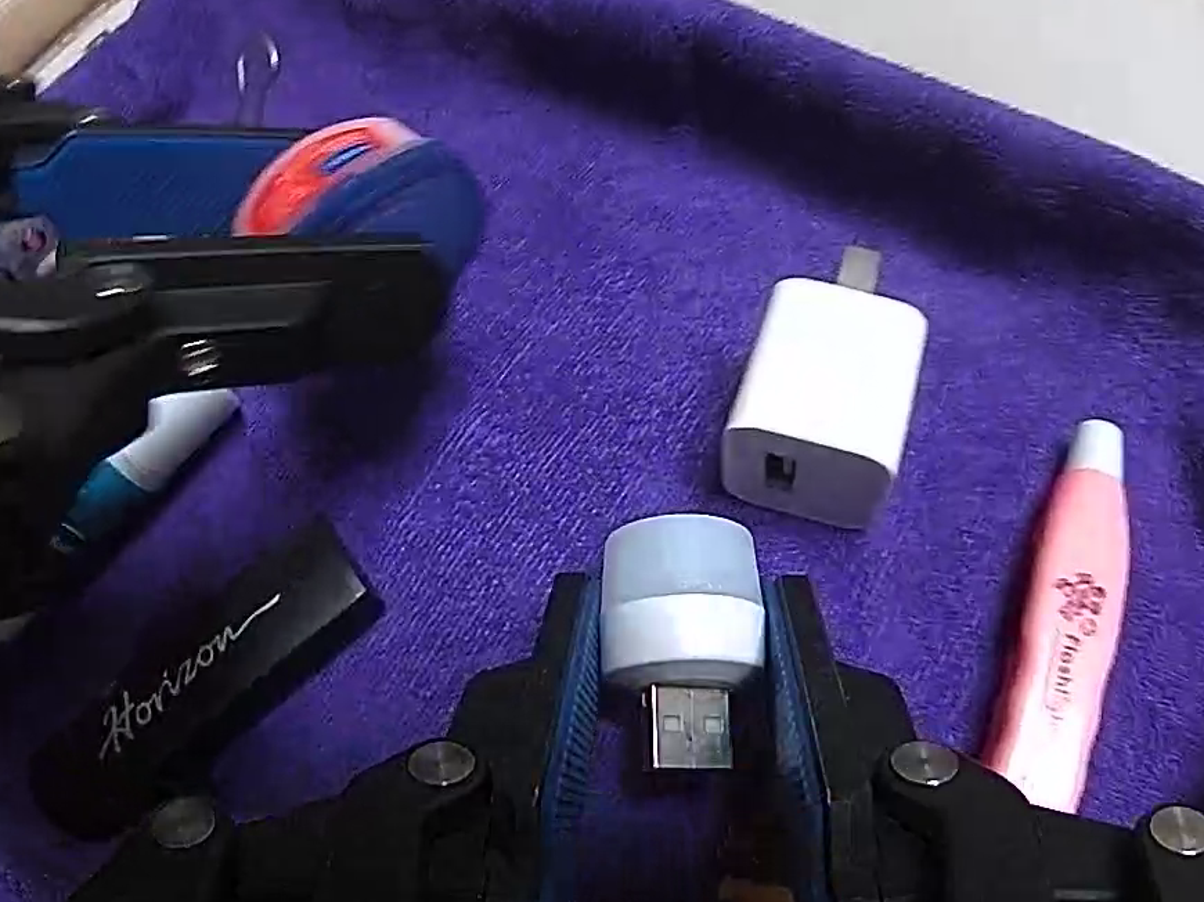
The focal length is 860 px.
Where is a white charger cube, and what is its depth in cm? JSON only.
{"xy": [829, 386], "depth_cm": 12.1}
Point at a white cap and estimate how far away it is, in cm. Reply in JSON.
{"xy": [1098, 448], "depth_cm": 13.0}
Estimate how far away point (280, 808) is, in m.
0.12
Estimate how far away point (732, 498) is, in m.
0.14
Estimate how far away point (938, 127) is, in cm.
14.7
